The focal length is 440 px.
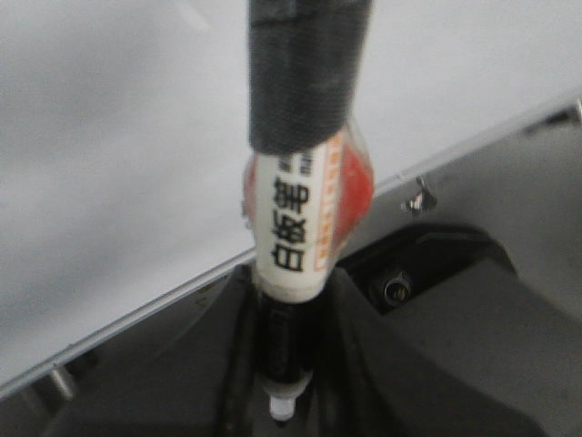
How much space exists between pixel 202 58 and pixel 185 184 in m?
0.078

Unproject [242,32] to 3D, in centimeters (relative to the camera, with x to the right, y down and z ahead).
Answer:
(-1.9, -6.5, 17.5)

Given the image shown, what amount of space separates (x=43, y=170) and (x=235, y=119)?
0.275 ft

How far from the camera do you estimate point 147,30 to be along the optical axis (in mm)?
156

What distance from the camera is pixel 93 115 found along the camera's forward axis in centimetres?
17.3

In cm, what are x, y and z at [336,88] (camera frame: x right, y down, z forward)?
(0.7, -1.7, 7.1)

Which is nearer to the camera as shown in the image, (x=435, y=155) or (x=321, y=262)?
(x=321, y=262)

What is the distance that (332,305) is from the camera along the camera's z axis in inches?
3.91

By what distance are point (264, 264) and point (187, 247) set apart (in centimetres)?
20.4

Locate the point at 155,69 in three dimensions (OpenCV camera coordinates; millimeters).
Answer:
(-52, -49, 170)

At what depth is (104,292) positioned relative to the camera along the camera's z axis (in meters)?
0.281

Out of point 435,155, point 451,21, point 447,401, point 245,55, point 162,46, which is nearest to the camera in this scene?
point 447,401

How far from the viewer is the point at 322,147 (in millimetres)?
77

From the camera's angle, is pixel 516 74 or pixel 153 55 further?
pixel 516 74

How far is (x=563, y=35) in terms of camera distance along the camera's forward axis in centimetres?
28.1

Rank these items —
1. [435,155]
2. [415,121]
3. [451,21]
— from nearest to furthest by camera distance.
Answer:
[451,21]
[415,121]
[435,155]

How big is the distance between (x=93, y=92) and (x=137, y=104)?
0.018 meters

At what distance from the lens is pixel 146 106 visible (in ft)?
0.598

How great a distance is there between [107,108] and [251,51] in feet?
0.401

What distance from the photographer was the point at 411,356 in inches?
3.06

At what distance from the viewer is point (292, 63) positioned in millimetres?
68

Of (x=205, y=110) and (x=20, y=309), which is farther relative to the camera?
(x=20, y=309)

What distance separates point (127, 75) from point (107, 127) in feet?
0.087
